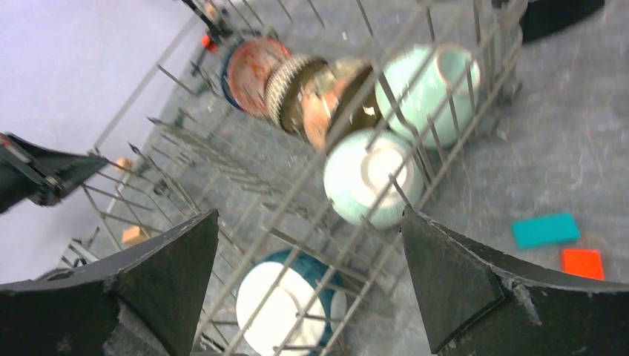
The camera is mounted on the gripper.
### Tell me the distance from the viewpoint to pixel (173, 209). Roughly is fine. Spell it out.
sixty-three centimetres

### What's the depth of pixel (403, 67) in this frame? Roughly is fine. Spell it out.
thirty-four centimetres

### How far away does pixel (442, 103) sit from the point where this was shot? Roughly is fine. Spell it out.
twenty-eight centimetres

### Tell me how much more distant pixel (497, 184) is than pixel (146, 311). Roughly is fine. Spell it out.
twenty-eight centimetres

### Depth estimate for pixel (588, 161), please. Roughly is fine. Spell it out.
thirty-three centimetres

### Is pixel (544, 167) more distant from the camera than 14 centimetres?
yep

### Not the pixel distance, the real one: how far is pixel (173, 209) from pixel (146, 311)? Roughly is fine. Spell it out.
fifty-nine centimetres

